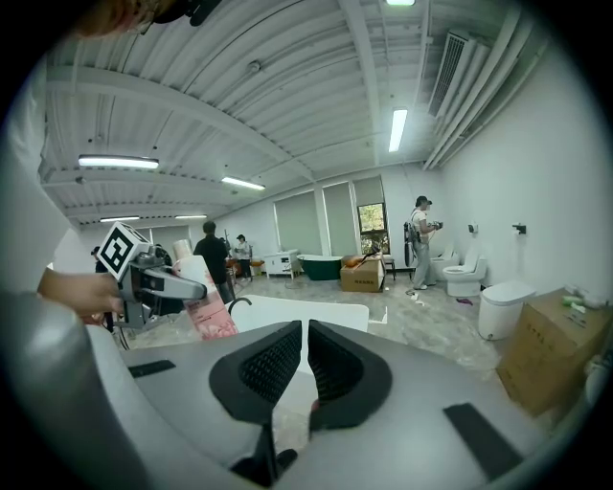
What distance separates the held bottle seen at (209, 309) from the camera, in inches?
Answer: 8.0 inches.
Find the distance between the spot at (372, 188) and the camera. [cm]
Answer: 369.6 centimeters.
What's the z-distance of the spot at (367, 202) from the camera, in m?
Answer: 3.810 meters.
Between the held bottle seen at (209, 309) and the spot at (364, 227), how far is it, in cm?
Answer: 428.1 centimeters.
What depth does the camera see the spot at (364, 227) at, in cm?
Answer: 398.8 centimeters.
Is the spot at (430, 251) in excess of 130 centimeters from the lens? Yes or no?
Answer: Yes.
